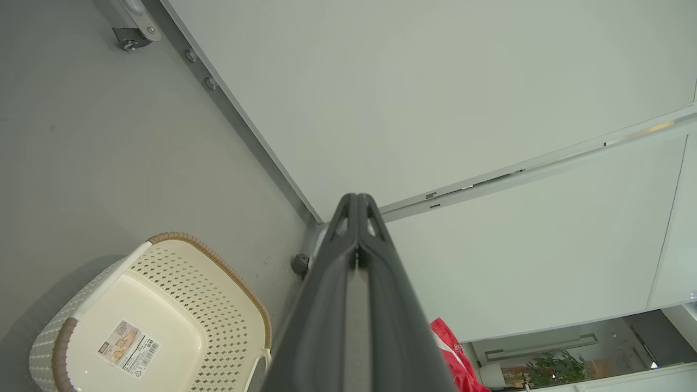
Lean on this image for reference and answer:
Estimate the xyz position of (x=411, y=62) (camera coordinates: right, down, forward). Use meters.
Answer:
(0.158, -0.312, 0.664)

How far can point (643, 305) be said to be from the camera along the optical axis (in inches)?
44.51

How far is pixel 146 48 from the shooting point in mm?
624

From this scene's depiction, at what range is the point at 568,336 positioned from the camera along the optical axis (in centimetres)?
413.7

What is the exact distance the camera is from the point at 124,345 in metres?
0.404

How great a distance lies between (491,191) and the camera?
0.862m

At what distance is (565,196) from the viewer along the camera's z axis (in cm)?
84.5

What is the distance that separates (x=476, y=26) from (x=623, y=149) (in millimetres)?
588

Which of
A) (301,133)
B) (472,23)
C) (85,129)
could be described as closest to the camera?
(85,129)

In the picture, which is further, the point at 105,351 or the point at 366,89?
the point at 366,89

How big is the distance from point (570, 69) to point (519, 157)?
256 millimetres

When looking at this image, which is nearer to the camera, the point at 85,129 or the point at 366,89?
the point at 85,129

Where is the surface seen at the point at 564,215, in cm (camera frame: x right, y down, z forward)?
(73.5, 9.5, 88.9)

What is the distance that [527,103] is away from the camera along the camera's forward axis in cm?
69.5

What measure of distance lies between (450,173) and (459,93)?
0.815 ft

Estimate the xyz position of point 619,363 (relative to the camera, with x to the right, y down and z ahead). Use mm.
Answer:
(4242, 2772, 3857)

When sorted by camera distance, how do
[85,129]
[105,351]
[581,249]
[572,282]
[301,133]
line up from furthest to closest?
[572,282] > [581,249] > [301,133] > [85,129] > [105,351]

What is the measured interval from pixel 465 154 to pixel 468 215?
0.801 feet

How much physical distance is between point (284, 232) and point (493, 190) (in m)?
0.699

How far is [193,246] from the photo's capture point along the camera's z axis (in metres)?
0.424

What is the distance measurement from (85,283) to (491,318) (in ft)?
4.866

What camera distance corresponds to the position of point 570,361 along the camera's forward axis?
4.161m

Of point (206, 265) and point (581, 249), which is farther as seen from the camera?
point (581, 249)
